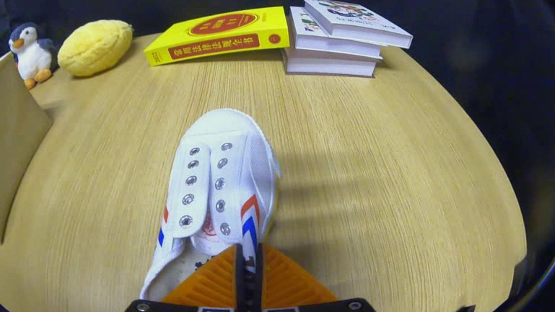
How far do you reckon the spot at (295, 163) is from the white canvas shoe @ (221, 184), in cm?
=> 10.2
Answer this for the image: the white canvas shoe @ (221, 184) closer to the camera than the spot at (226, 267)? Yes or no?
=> no
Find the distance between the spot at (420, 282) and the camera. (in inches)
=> 5.8
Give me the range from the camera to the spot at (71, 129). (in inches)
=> 10.2
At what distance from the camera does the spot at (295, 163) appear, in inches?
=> 9.4
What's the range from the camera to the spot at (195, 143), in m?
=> 0.176
